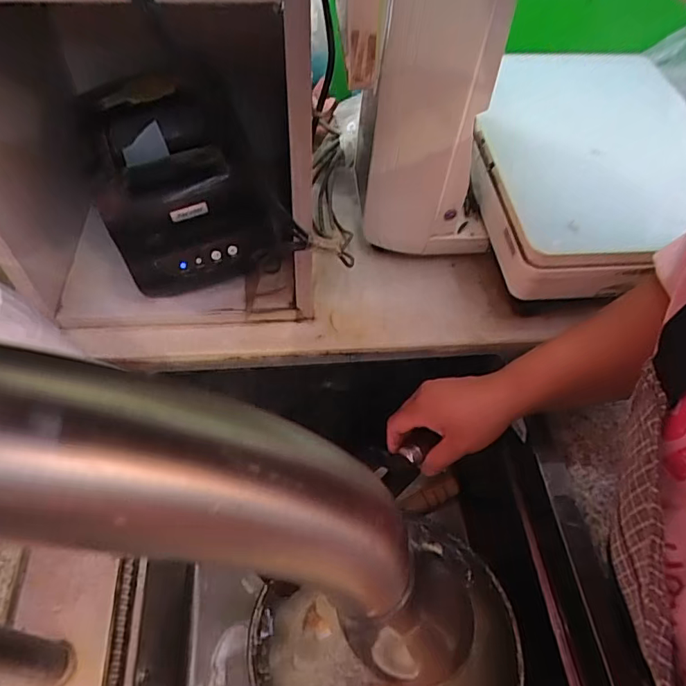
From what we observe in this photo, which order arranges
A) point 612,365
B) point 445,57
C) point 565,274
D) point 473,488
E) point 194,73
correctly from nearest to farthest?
point 445,57
point 612,365
point 565,274
point 194,73
point 473,488

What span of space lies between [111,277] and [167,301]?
0.083 meters

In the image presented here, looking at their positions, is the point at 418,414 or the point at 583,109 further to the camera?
the point at 583,109

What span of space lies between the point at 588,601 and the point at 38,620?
42.4 cm

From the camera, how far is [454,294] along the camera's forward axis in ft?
1.863

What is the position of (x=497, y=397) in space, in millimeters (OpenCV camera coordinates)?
(132, 46, 441)

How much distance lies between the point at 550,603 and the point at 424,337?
37.2 cm

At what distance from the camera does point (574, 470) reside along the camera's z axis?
469mm

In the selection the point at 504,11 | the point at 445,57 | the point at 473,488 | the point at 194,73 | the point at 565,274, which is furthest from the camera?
the point at 473,488

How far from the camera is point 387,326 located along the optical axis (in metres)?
0.545

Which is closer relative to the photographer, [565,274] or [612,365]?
[612,365]

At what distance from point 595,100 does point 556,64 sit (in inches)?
2.76

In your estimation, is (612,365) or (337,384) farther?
(337,384)

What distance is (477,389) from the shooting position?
451 millimetres

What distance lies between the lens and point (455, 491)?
0.672m

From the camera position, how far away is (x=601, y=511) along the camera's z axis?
1.470 feet

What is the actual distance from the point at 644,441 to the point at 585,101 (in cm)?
42.5

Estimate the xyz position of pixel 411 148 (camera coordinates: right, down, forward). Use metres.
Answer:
(0.062, -0.174, 0.463)

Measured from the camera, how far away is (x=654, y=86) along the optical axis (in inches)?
23.15

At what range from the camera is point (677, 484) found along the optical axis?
0.279m

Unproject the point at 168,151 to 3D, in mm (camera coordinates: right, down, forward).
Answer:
(-163, -178, 481)

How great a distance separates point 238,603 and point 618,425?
0.463 metres

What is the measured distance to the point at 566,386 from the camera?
1.412ft
